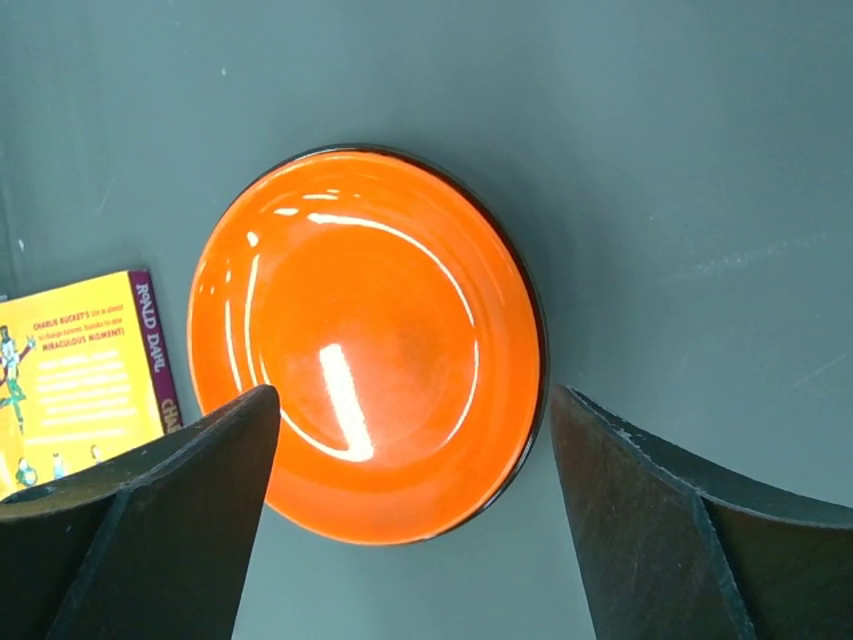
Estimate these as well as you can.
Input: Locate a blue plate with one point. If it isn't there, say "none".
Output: none
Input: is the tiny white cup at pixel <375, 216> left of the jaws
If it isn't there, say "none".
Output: none
